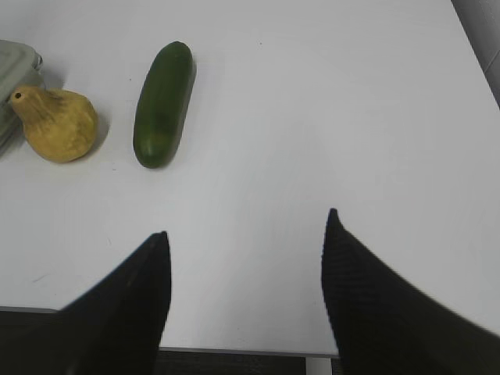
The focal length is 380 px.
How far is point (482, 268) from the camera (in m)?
0.35
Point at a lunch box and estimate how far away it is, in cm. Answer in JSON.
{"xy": [12, 71], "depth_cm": 39.4}
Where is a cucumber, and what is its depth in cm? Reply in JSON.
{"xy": [164, 105], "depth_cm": 40.4}
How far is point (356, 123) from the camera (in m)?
0.44
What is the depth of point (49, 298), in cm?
32.7
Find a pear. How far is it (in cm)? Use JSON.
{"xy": [56, 122], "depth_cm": 36.3}
